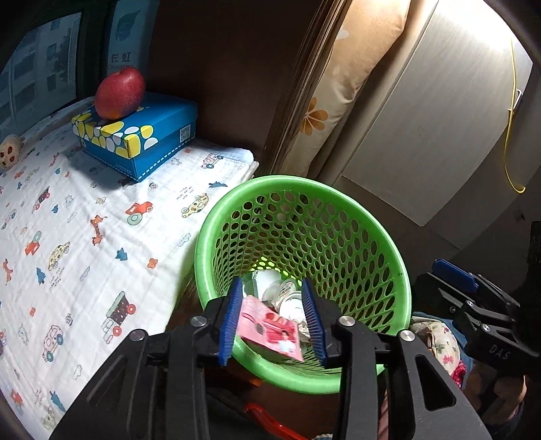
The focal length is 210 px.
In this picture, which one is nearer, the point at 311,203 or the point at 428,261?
the point at 311,203

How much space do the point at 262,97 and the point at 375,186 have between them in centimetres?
44.6

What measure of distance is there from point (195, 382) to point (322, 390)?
0.137 meters

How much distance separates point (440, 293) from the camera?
101 mm

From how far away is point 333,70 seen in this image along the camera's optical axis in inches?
17.00

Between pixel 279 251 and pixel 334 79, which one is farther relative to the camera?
pixel 334 79

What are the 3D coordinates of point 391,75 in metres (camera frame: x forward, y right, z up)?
(0.364, 0.318, 0.407)

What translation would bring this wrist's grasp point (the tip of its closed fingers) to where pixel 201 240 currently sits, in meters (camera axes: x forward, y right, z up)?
(0.054, -0.063, 0.026)

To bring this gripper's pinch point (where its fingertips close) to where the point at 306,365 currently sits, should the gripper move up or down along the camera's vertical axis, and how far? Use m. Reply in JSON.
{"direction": "down", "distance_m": 0.145}

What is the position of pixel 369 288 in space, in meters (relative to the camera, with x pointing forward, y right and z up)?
(0.288, 0.153, -0.090)

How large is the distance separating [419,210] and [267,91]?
23.16 inches

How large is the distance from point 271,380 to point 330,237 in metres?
0.257

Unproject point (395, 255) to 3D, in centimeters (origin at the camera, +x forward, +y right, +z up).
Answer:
(25.9, 17.9, -3.5)

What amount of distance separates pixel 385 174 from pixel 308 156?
267mm

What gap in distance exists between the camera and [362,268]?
0.309 meters

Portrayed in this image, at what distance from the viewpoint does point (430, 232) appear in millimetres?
605

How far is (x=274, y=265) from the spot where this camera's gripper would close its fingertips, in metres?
0.299

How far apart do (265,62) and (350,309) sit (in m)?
0.419

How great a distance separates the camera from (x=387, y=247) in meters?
0.270

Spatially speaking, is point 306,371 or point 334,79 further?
point 334,79

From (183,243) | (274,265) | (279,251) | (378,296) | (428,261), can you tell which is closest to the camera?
(183,243)

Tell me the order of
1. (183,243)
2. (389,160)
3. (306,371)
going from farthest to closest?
(389,160) > (183,243) > (306,371)

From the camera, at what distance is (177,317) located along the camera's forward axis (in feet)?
0.636

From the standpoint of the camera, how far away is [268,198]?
28.4 cm

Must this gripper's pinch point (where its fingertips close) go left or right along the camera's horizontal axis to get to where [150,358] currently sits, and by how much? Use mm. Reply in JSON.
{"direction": "left", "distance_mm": 45}

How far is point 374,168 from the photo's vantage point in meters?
0.532

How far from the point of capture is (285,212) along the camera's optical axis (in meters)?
0.318
